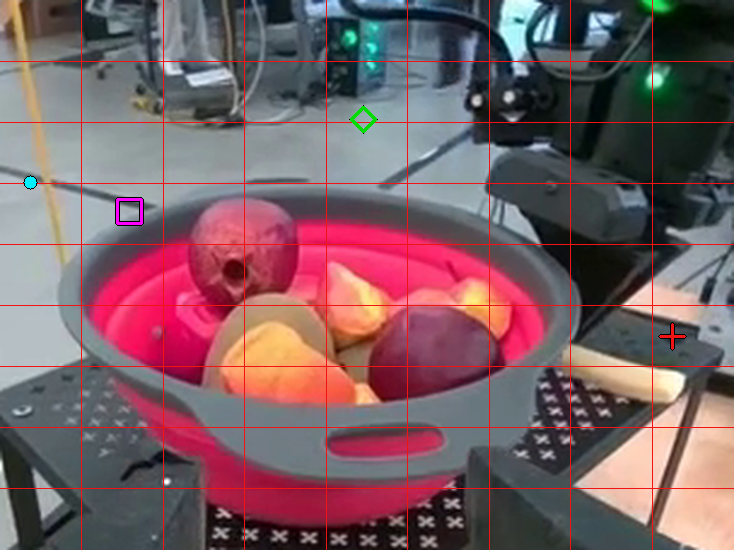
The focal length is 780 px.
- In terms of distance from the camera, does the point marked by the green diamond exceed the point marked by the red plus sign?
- Yes.
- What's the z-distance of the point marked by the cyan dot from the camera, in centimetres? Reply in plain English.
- The depth is 356 centimetres.
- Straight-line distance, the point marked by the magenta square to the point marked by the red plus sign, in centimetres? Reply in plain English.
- Close to 309 centimetres.
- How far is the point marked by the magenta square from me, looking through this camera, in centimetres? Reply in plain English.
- The depth is 329 centimetres.
